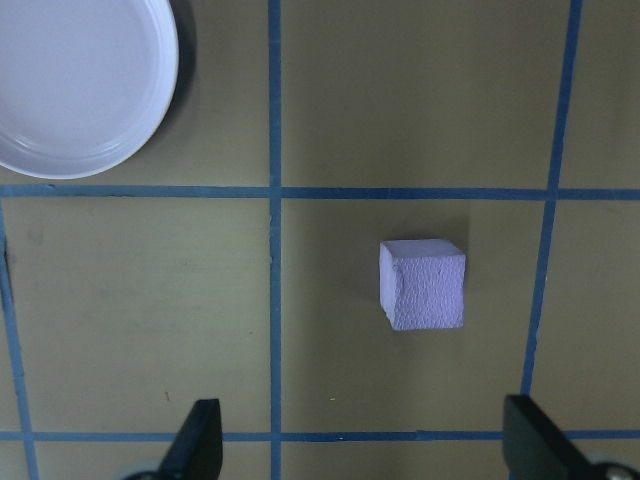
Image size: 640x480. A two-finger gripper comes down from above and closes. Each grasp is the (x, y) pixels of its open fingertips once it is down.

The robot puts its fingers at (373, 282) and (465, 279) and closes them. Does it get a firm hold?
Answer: Yes

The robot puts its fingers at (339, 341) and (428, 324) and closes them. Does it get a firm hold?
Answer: No

